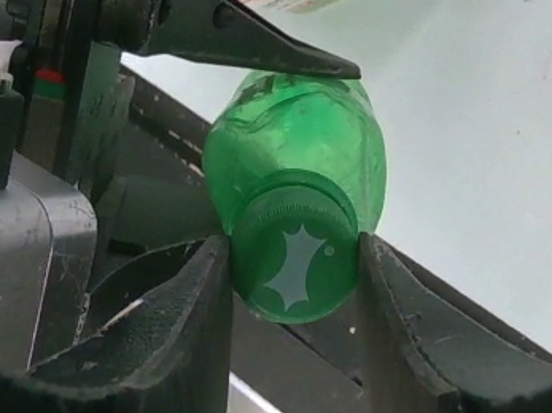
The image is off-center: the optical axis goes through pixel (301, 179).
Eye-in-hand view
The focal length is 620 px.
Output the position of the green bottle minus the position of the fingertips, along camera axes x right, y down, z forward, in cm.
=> 0.0, -2.5, 2.8
